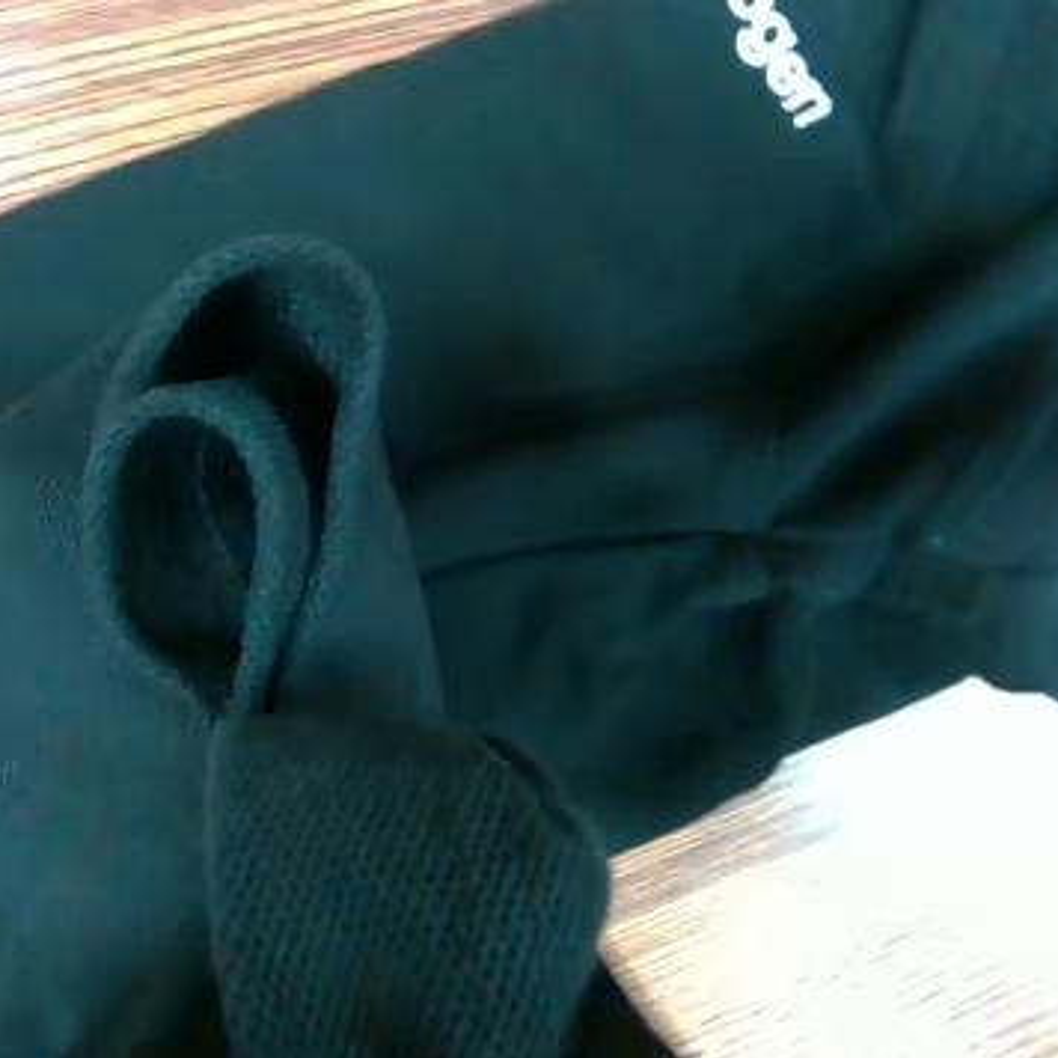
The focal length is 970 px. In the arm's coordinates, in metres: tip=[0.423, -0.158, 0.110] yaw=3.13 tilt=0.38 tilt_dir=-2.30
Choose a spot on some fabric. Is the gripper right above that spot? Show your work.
Fabric: pixel (215, 581)
Spot straight below the gripper: (407, 879)
Offset right in the image ≈ -0.016 m
Offset up in the image ≈ 0.023 m
Image right, in the arm's axes = (cos(yaw), sin(yaw)) = (cos(3.13), sin(3.13)) = (-1.000, 0.012)
Image up, in the arm's axes = (-sin(yaw), cos(yaw)) = (-0.012, -1.000)
Move = offset right × image right + offset up × image up = -0.016 × (-1.000, 0.012) + 0.023 × (-0.012, -1.000) = (0.016, -0.023) m
Goal = tip + move = (0.423, -0.158) + (0.016, -0.023) = (0.439, -0.181) m
Distance to move = √(0.016² + (-0.023)²) = 0.028 m
Lined up (within 0.02 m)? 0.028 ≥ 0.02, so no
